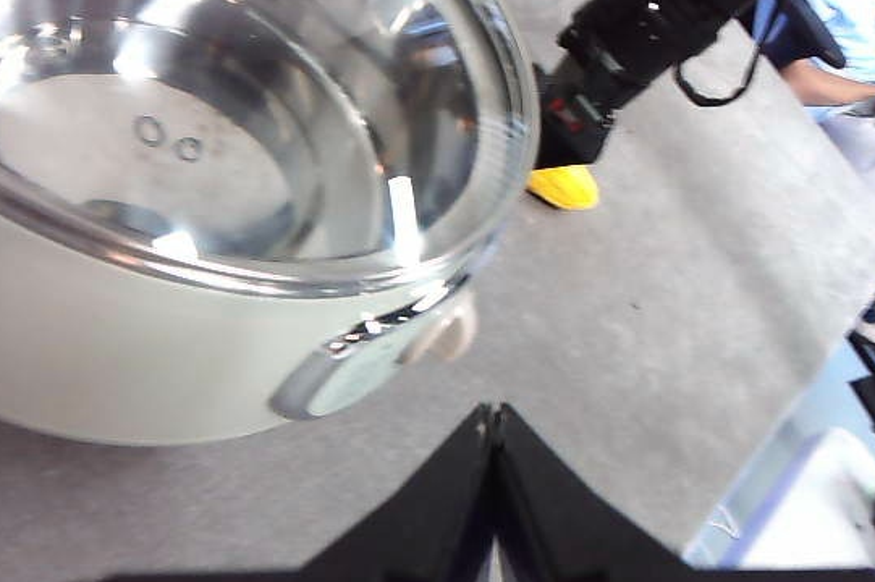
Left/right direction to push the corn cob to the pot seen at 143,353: left.
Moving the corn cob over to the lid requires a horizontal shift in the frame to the left.
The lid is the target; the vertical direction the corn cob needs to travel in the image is up.
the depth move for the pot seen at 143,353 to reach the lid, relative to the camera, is farther
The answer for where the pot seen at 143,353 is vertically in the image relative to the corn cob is down.
